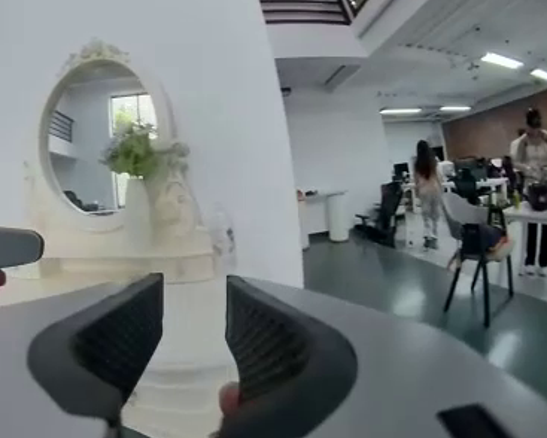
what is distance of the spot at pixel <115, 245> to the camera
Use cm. Somewhere near 59.8 centimeters.
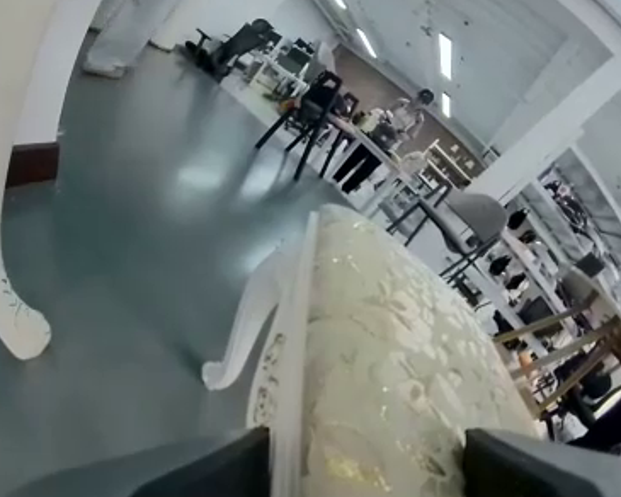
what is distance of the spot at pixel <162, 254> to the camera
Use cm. Somewhere near 64.4 centimeters.
